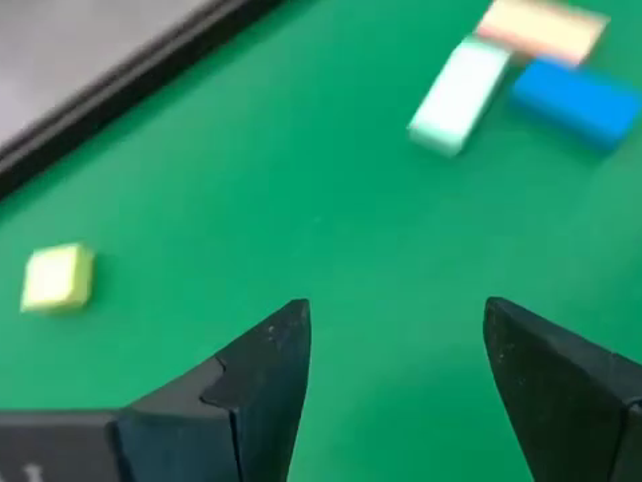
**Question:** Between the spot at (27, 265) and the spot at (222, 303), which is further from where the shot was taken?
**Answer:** the spot at (27, 265)

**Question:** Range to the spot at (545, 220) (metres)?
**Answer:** about 0.213 m

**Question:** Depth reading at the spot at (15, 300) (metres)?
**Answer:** about 0.278 m

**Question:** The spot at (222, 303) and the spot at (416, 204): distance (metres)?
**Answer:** about 0.119 m

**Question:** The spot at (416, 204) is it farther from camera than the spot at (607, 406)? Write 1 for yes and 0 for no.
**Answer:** 1

